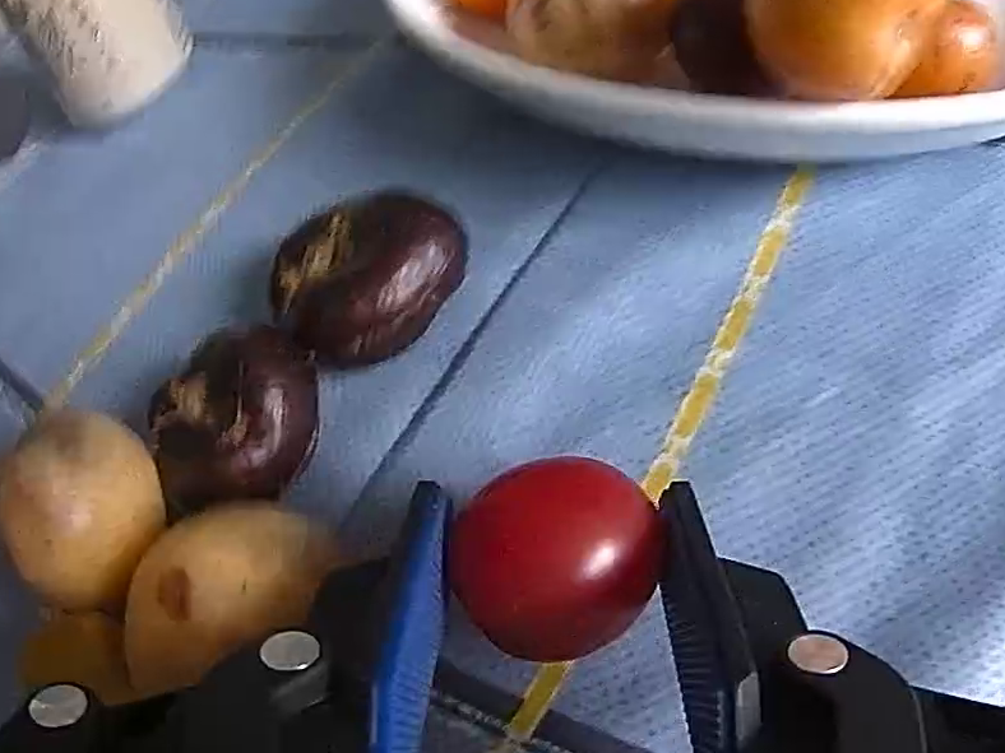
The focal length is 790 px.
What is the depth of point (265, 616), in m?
0.105
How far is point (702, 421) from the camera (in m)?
0.148
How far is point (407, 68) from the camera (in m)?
0.248
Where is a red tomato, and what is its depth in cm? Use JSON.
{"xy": [556, 557], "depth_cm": 10.5}
